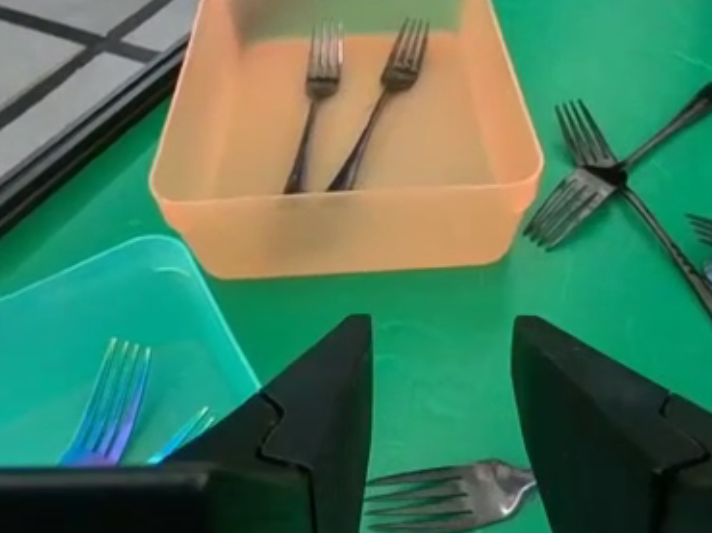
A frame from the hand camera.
Lining up the fingers on the iridescent fork near <106, 406> means moving them 5.3 in left and 4.4 in down.
To be level with the dark grey fork near <447, 497>, the gripper must still advance 4.2 in.
In the eye-in-hand camera, the up/down gap between the gripper's aim and the dark grey fork near <447, 497> is 5.2 in down.
The remaining forward travel before the fingers are even with the iridescent fork near <106, 406> is 5.4 in.
To reach the dark grey fork near <447, 497>, the hand has to go right.
